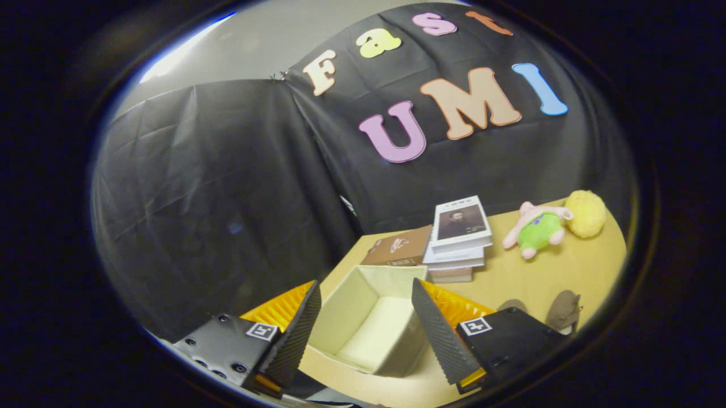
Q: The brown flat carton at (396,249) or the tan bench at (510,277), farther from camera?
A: The brown flat carton.
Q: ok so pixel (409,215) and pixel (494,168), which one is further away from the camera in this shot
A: Pixel (409,215).
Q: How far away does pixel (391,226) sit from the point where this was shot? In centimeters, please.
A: About 114.0 centimetres.
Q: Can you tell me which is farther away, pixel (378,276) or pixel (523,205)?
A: Pixel (523,205).
